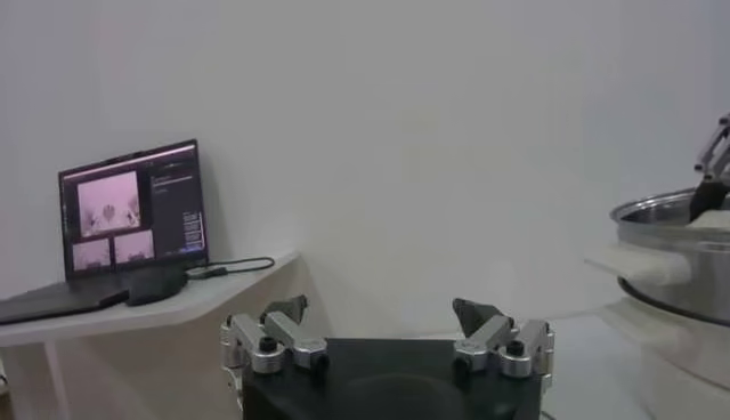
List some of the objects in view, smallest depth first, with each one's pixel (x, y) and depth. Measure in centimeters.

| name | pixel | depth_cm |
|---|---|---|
| white steamer pot | [674, 273] | 29.9 |
| black computer mouse | [155, 285] | 50.9 |
| black cable | [215, 268] | 62.7 |
| black laptop | [138, 215] | 79.5 |

